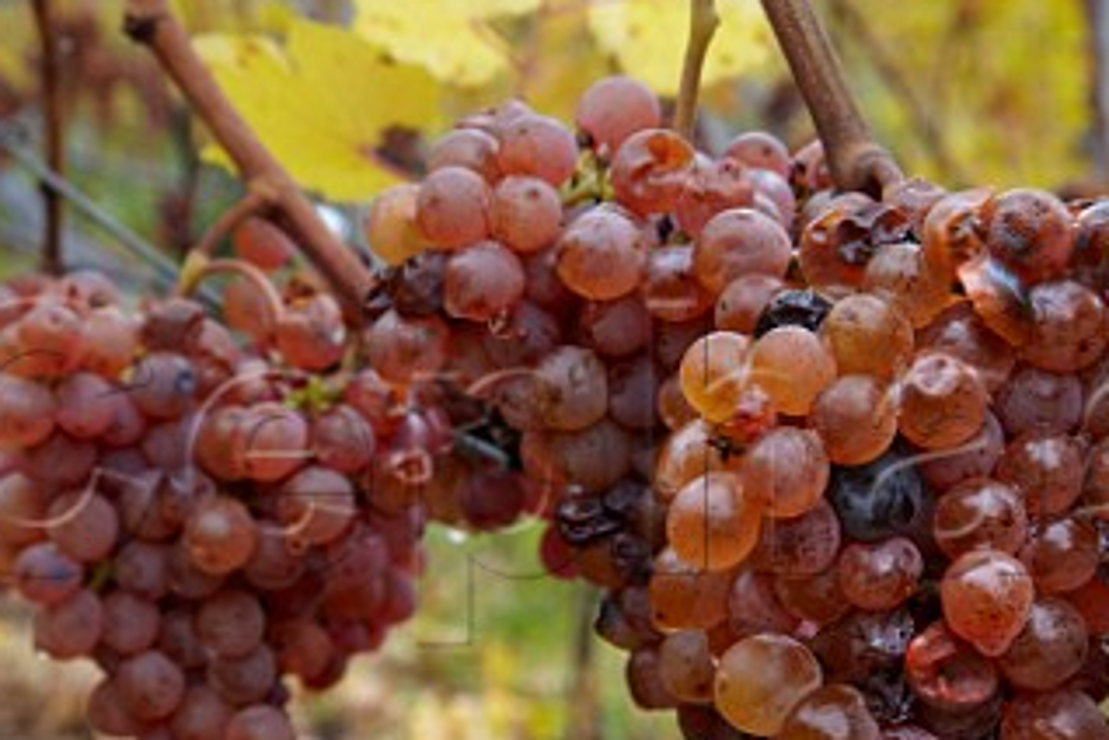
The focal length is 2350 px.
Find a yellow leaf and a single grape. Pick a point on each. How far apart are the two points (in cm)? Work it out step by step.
Yellow leaf: at (322, 102), depth ≈ 50.4 cm
Single grape: at (765, 682), depth ≈ 33.2 cm
Gap across the image ≈ 13.6 cm
Depth gap = 50.4 - 33.2 = 17.2 cm
Straight-line distance = √(gap across the image² + depth gap²) = √(13.6² + 17.2²) = 21.9 cm
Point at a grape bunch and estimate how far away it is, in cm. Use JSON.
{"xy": [821, 469], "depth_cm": 32.8}
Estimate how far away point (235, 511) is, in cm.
43.5
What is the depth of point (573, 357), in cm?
37.8
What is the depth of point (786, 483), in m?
0.324
